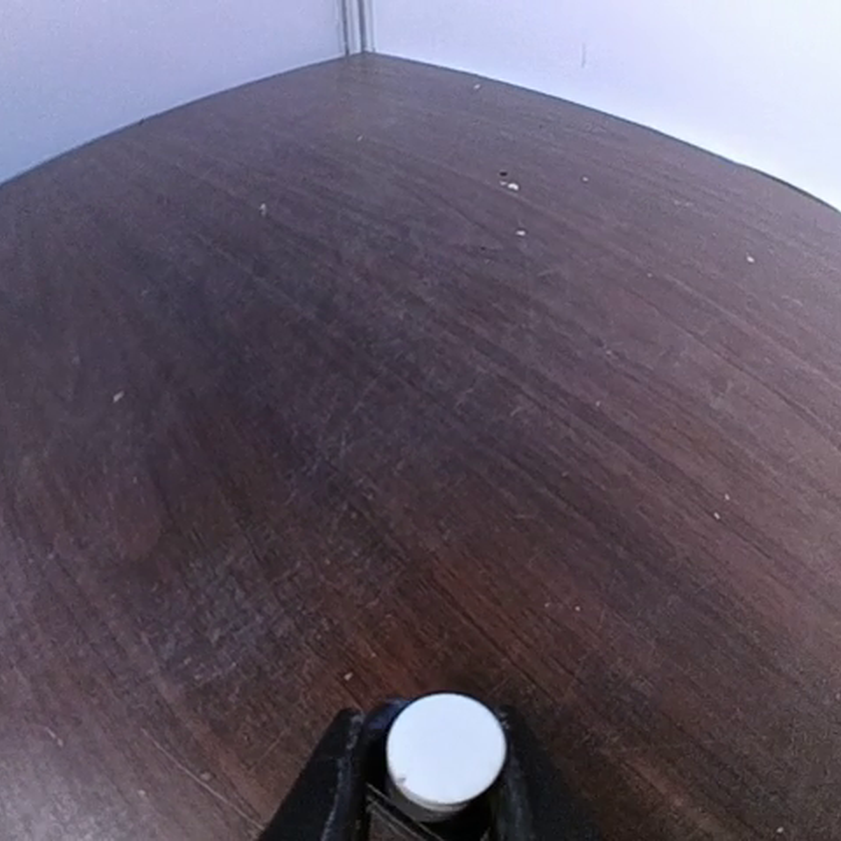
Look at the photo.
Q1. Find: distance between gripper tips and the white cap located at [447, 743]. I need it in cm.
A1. 2.6

